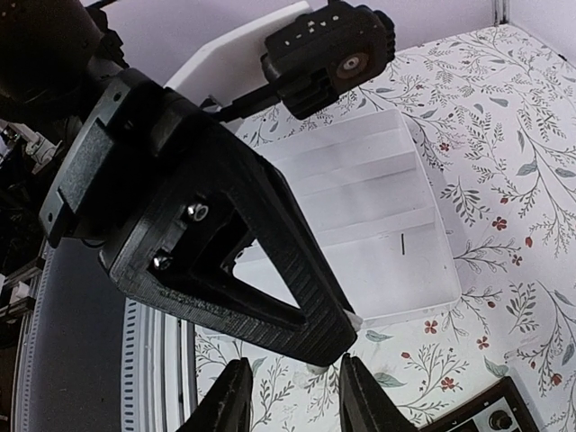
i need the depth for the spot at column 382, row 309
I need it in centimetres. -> Roughly 28.5 cm from the viewpoint.
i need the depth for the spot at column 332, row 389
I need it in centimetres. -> Roughly 26.1 cm from the viewpoint.
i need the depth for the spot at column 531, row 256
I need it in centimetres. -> Roughly 24.5 cm from the viewpoint.
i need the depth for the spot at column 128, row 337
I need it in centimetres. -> Roughly 38.4 cm from the viewpoint.
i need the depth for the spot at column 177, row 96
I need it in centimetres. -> Roughly 8.4 cm from the viewpoint.
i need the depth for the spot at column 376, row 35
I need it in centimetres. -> Roughly 9.8 cm from the viewpoint.
